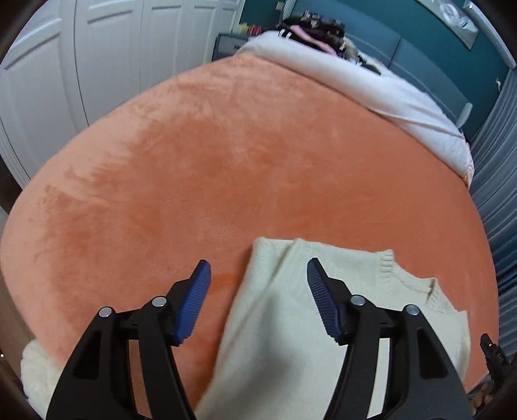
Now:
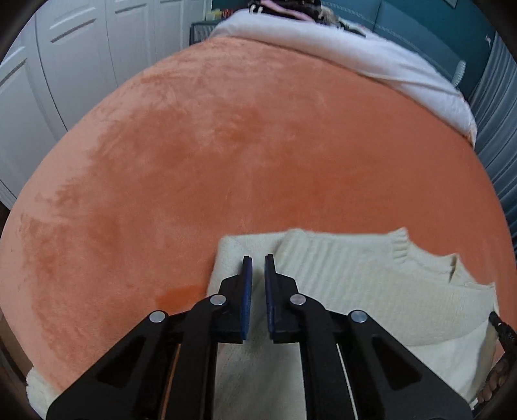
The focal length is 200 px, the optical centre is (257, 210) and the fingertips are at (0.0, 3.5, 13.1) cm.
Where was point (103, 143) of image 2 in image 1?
[143, 139]
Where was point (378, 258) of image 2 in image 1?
[367, 271]
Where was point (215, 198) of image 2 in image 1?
[247, 207]
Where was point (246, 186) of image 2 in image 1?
[272, 202]
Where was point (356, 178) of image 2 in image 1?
[358, 206]
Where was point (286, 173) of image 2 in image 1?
[303, 195]
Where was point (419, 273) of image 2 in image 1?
[401, 289]
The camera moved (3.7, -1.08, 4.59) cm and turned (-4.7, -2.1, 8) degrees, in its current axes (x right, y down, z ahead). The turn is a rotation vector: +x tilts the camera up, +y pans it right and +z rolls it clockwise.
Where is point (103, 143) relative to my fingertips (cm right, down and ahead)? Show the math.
Same point in image 1: (143, 139)
Lens distortion: too large to triangulate
Depth by eye: about 20.6 cm
Right of the camera: about -21.6 cm
Down from the camera: about -9.4 cm
Offset = (right, down, depth) - fingertips = (-21.6, -9.4, 20.6) - (0.0, 3.5, 13.1) = (-21.6, -12.9, 7.5) cm
Between the fingers? no
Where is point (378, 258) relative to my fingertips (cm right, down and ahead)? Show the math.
Same point in image 1: (367, 271)
Lens distortion: significant, but it mostly cancels in the depth
Without the rotation = (367, 271) rotated by (4.7, 2.1, -8) degrees = (381, 238)
Disparity in y = 238 - 258 = -20 px
Pixels from centre = 238 - 210 = 28 px
Depth = (focal length * move down - pixels from centre * move ahead) / disparity = (200 * (-1.08) - 28 * 4.59) / (-20) = (-216 - 128.52) / (-20) = -344.52 / (-20) = 17.2 cm
Right of the camera: about 12.3 cm
Down from the camera: about 4.9 cm
Offset = (right, down, depth) - fingertips = (12.3, 4.9, 17.2) - (0.0, 3.5, 13.1) = (12.3, 1.4, 4.1) cm
Between the fingers? no
